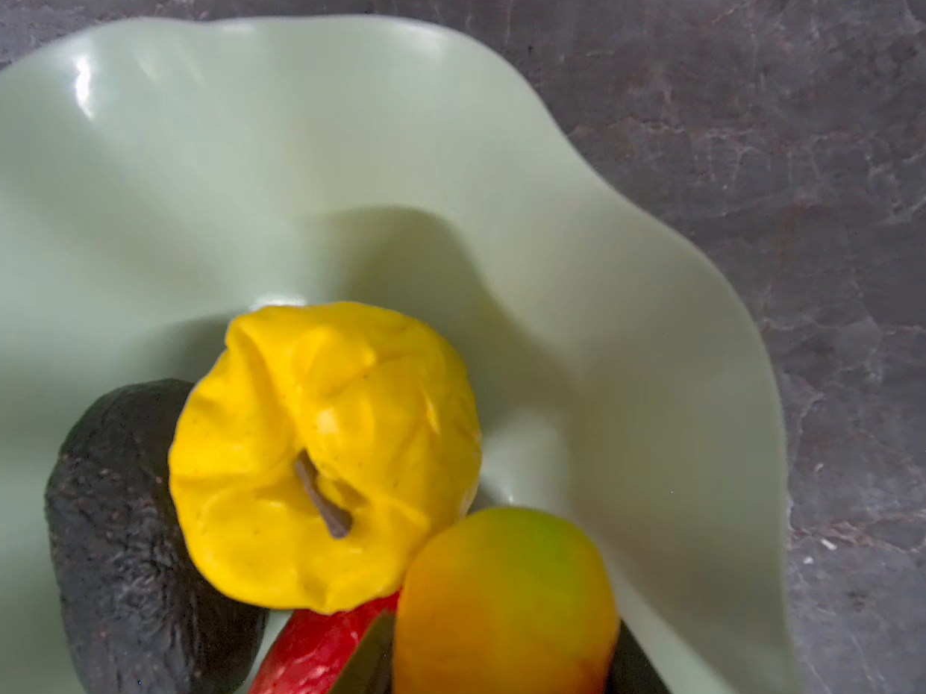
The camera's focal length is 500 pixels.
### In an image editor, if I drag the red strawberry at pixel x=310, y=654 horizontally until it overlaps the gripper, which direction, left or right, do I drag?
right

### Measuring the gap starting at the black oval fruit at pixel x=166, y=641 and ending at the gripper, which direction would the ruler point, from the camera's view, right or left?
right

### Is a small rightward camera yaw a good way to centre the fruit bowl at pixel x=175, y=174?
no

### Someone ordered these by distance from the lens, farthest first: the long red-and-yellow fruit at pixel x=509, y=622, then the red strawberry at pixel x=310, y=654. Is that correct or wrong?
wrong

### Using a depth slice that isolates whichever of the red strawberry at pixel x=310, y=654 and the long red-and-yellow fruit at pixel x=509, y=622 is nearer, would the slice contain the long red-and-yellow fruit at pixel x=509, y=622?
yes

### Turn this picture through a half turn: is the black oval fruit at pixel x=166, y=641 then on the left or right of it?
right

